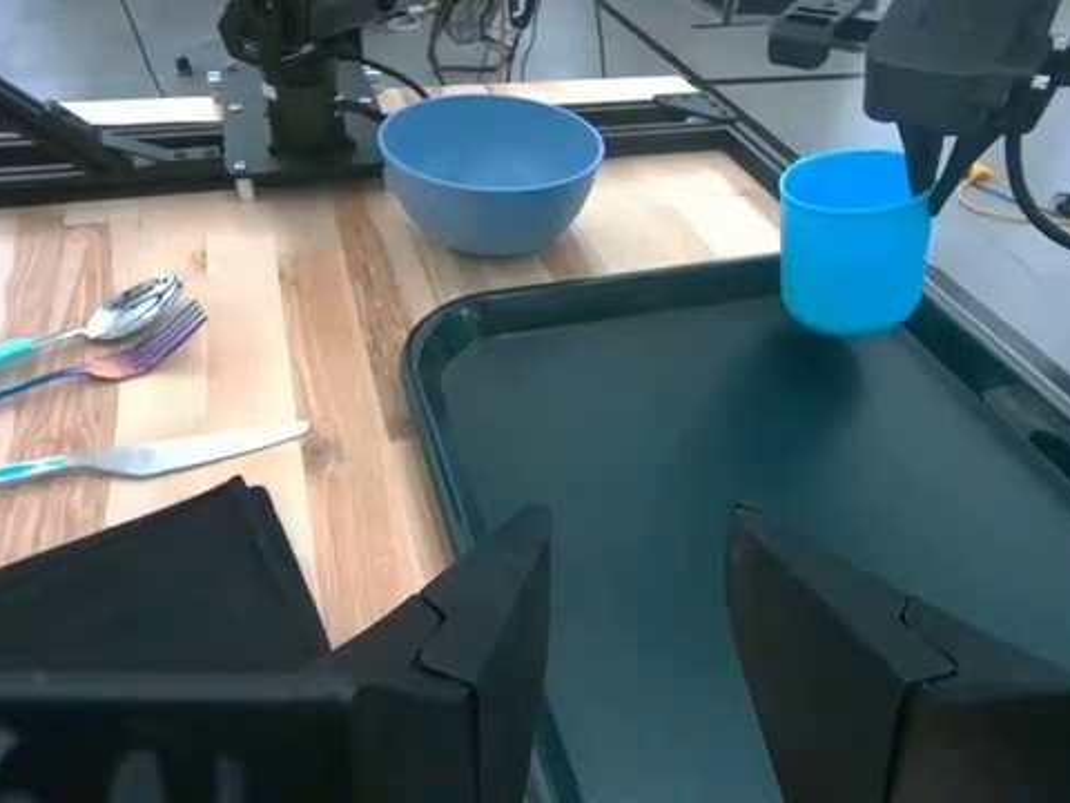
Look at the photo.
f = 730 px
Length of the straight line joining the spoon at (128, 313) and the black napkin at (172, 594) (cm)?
19 cm
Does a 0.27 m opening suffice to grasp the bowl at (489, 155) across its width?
Yes
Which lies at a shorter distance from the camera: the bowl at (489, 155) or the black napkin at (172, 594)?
The black napkin
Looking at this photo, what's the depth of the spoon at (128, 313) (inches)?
16 in
